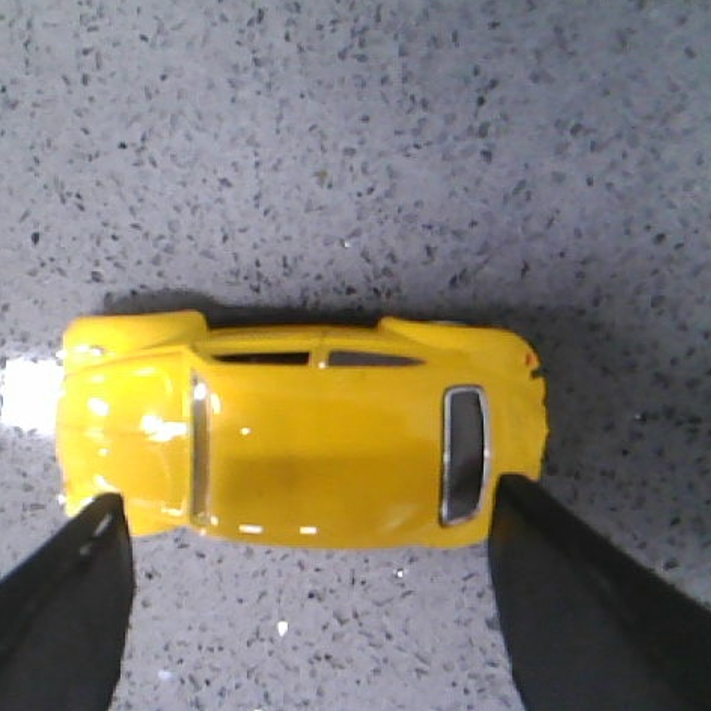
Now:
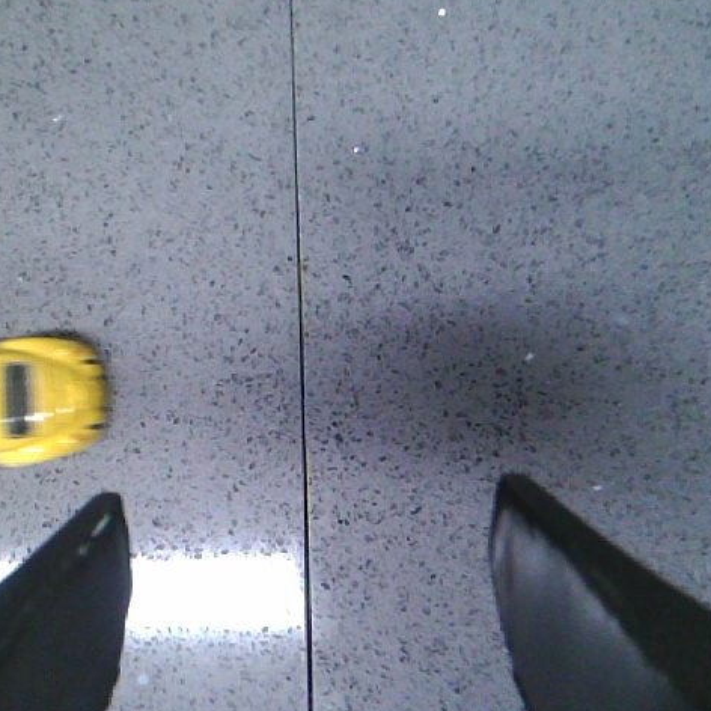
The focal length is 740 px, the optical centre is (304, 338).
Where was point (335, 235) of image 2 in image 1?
out of view
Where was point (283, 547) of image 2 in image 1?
hidden
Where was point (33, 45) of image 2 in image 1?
out of view
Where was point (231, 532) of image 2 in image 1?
hidden
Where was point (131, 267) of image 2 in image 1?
[516, 187]
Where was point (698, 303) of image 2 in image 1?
out of view
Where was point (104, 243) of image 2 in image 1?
[473, 134]
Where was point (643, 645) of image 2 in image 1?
on the gripper
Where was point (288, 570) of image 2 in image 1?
out of view
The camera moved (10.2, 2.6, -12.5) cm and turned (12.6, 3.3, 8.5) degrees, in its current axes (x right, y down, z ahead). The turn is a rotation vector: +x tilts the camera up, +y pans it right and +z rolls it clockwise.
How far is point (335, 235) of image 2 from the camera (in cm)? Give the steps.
Same point in image 1: out of view, so can't triangulate
Estimated depth ≈ 29.4 cm
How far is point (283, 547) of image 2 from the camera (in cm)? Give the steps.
Same point in image 1: hidden, so can't triangulate
Estimated depth ≈ 28.1 cm
